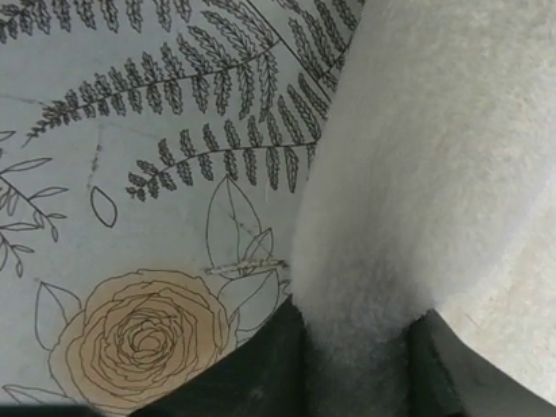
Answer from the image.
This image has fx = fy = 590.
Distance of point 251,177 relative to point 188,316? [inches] 1.5in
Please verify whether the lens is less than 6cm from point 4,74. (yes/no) No
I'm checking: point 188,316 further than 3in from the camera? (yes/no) Yes
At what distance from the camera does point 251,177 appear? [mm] 143mm
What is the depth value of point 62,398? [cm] 14.1cm
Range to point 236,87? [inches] 5.4in
